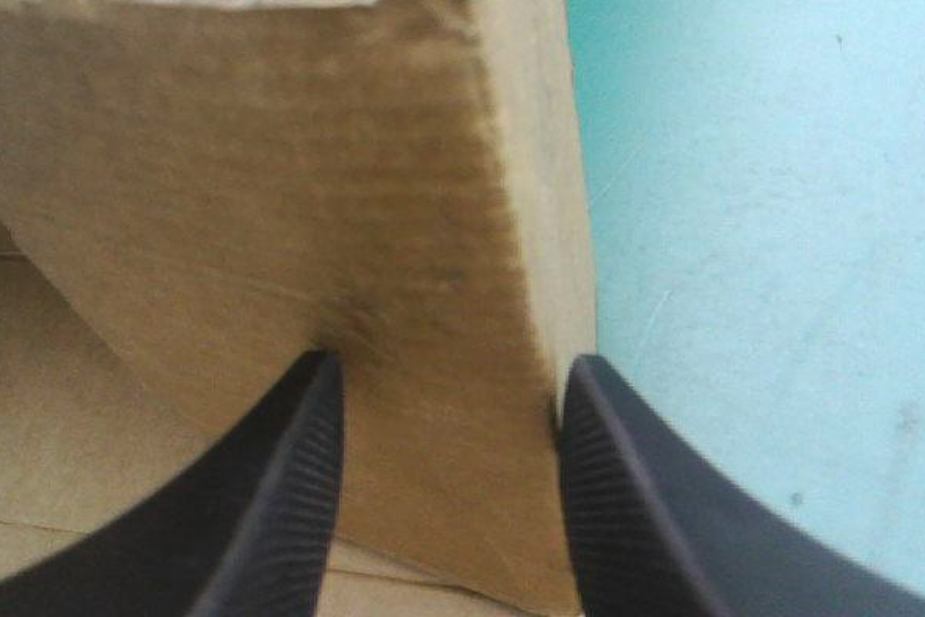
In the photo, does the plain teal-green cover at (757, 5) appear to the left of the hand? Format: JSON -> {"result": false}
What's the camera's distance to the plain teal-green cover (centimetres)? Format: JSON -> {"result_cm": 31.3}
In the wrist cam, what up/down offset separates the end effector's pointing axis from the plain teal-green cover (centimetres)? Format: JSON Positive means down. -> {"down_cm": -3.7}
